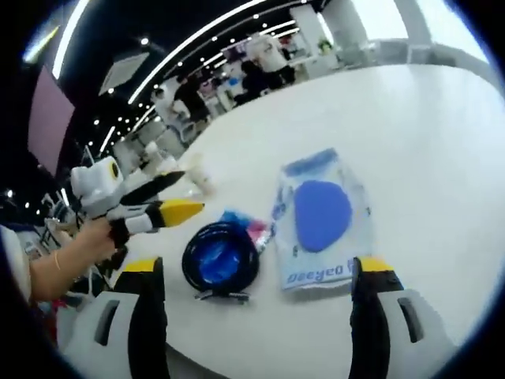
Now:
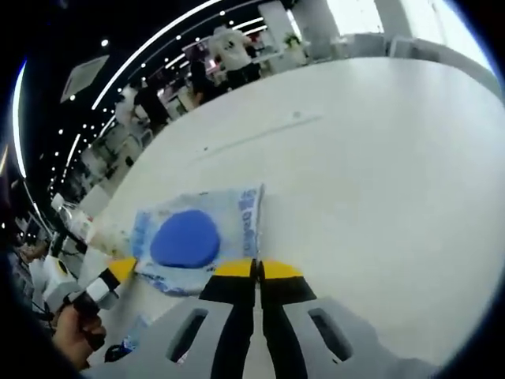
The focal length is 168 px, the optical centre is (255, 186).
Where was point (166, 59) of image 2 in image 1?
[202, 59]
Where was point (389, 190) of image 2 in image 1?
[374, 138]
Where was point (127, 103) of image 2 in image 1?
[165, 99]
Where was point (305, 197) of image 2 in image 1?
[333, 142]
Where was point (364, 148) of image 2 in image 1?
[364, 123]
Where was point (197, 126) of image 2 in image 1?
[254, 116]
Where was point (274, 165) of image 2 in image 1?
[316, 132]
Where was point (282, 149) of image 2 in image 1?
[320, 125]
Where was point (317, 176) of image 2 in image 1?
[338, 135]
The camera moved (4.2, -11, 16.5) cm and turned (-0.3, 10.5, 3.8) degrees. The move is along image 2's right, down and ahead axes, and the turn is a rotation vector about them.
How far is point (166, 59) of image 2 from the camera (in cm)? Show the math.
Match in image 1: (202, 59)
Lens distortion: too large to triangulate
Estimated depth ≈ 337.2 cm
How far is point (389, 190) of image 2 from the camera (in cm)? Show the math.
Match in image 1: (374, 138)
Lens distortion: too large to triangulate
Estimated depth ≈ 12.3 cm
